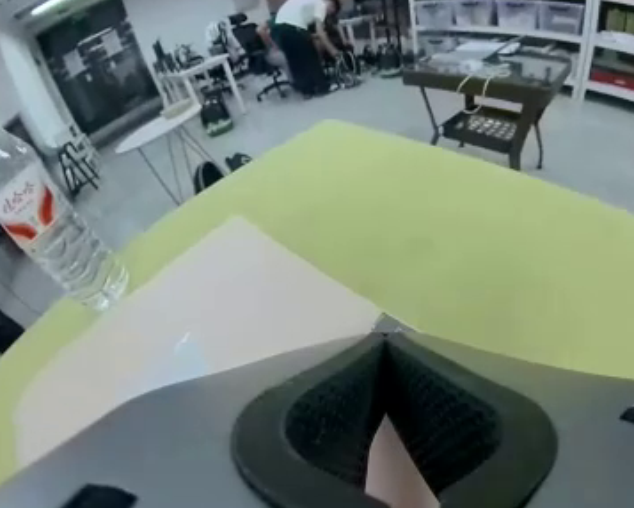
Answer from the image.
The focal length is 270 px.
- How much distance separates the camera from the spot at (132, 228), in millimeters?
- 2101 millimeters
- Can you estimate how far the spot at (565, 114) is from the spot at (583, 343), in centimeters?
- 255.6 centimeters
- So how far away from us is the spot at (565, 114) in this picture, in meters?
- 1.417 meters
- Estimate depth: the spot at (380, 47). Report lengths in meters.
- 2.859 meters
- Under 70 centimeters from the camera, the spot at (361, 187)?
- Yep
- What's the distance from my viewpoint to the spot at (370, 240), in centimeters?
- 23.5 centimeters
